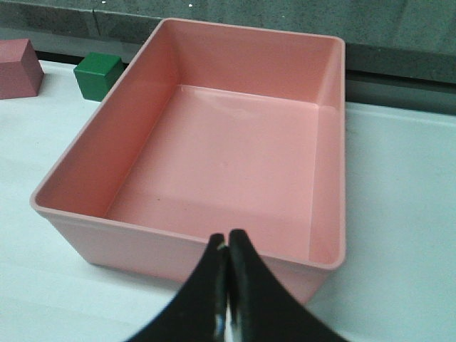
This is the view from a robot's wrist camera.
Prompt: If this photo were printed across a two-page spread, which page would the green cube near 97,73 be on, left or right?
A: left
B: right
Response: A: left

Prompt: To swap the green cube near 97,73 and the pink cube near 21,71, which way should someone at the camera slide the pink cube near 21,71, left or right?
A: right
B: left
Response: A: right

